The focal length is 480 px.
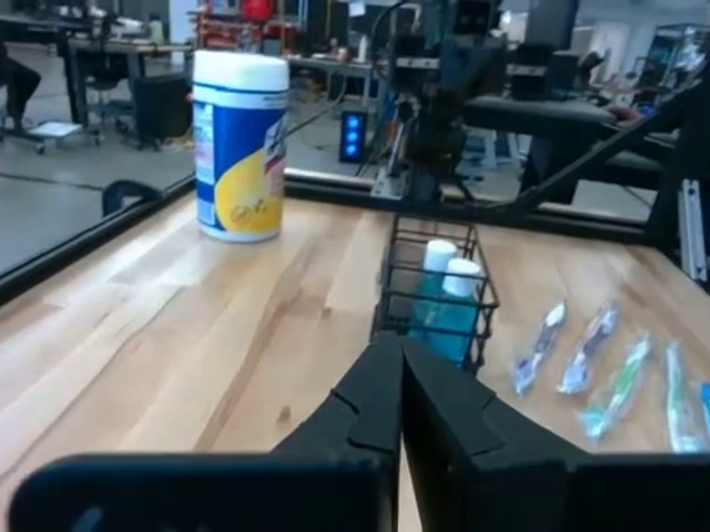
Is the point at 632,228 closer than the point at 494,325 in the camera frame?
No

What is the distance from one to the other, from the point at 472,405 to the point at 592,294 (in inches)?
25.81

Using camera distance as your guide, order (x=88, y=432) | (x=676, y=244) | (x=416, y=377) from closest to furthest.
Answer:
(x=416, y=377) → (x=88, y=432) → (x=676, y=244)

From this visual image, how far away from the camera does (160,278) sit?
563mm

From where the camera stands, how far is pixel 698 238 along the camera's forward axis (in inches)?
29.25

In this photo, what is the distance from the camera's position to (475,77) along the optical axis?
1.863 ft

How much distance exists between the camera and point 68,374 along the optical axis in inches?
15.99

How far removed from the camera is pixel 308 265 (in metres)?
0.639

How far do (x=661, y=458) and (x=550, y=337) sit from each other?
1.771 ft

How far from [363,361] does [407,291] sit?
327mm

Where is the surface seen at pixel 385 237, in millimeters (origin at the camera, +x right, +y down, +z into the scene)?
(48, -45, 759)

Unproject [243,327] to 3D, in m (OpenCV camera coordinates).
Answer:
(-0.116, 0.064, 0.496)

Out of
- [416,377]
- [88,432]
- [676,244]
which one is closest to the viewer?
[416,377]

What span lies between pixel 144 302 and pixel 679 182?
811mm

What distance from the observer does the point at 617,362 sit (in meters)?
0.505

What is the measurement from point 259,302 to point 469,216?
0.470 metres

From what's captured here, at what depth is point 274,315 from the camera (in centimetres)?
52.1

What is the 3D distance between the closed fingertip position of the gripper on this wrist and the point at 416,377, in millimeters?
25

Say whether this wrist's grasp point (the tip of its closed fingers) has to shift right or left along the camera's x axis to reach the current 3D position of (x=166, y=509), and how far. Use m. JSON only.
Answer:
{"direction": "left", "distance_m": 0.024}

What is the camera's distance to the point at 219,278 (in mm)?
579

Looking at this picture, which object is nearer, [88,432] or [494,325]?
[88,432]

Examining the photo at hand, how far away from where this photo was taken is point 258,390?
16.27 inches

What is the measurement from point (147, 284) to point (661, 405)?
0.551 m

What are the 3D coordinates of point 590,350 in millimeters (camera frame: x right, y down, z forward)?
(256, 92, 516)

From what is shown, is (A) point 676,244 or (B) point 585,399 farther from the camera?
(A) point 676,244

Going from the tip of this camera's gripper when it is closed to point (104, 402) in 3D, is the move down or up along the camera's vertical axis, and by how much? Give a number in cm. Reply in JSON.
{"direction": "down", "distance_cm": 9.0}

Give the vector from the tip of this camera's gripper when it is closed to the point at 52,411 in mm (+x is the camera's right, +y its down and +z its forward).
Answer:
(-245, 93, 257)
